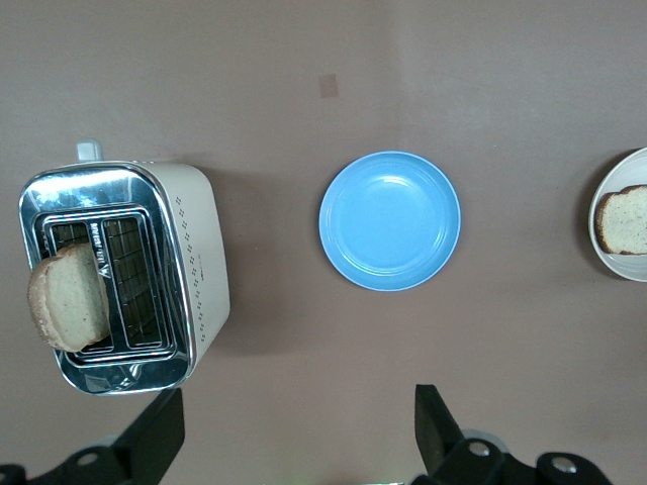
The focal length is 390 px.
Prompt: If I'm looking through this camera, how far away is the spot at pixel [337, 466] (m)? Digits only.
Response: 0.653

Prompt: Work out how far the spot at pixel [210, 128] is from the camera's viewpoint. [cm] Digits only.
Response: 54.3

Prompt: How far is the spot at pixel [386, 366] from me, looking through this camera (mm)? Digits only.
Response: 616

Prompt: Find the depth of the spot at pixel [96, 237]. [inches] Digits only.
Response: 15.3

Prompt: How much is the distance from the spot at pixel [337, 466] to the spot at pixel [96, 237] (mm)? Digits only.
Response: 522

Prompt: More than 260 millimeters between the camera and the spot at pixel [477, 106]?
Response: Yes.

